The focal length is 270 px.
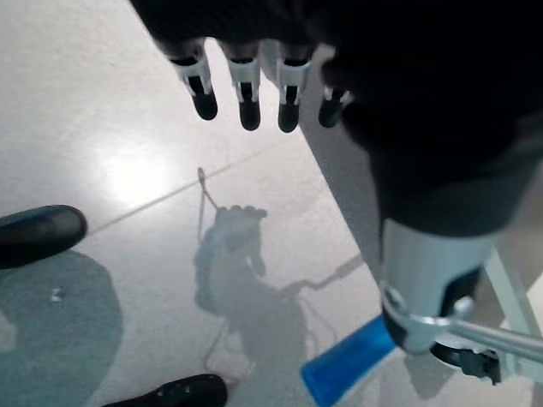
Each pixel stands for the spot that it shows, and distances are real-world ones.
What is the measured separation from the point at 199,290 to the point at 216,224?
0.125 metres

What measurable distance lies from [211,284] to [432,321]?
1.427 ft

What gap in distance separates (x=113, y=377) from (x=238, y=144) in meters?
0.452

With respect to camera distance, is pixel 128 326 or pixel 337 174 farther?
pixel 337 174

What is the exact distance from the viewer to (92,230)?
448 mm

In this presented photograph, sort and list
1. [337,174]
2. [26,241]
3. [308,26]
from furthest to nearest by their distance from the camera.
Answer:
[337,174] → [26,241] → [308,26]

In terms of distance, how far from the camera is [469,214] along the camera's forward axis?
0.062m

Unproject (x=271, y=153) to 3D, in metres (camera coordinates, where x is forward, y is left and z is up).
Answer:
(0.558, -0.001, 0.103)

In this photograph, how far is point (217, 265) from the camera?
48.9 centimetres

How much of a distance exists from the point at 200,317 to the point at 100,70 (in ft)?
1.552

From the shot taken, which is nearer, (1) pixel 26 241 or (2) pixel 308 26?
(2) pixel 308 26

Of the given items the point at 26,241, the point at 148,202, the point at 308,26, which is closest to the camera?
the point at 308,26

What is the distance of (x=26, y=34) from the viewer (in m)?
0.466

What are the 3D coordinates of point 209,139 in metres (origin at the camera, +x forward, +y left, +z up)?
(0.524, 0.120, 0.123)

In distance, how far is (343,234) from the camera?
0.577m

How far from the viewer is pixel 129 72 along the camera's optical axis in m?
0.504

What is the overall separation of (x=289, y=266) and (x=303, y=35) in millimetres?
483

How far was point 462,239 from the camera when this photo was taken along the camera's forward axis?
2.63 inches

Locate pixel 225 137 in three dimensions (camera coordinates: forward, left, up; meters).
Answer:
(0.532, 0.090, 0.129)

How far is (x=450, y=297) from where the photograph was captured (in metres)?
0.081

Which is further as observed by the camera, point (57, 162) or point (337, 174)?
point (337, 174)

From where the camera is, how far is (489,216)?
64 millimetres

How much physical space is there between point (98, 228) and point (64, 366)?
21.5cm
